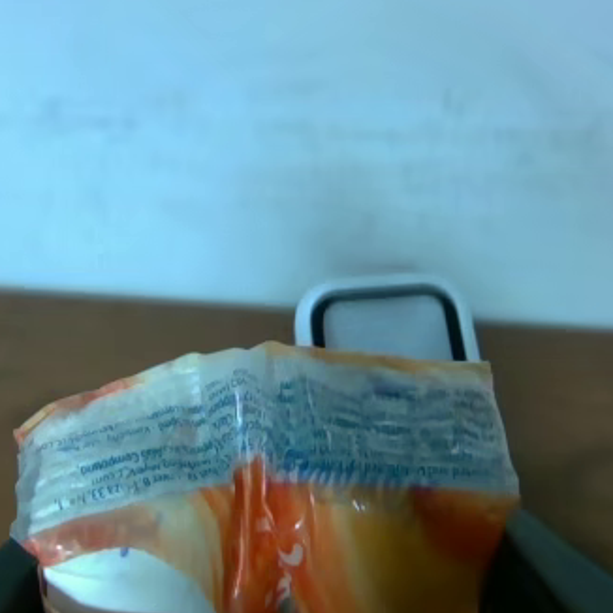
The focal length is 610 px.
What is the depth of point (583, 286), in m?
0.362
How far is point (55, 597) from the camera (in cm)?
6.8
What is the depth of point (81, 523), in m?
0.068
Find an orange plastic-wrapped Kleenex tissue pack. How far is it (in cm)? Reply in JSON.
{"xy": [271, 493], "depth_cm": 6.7}
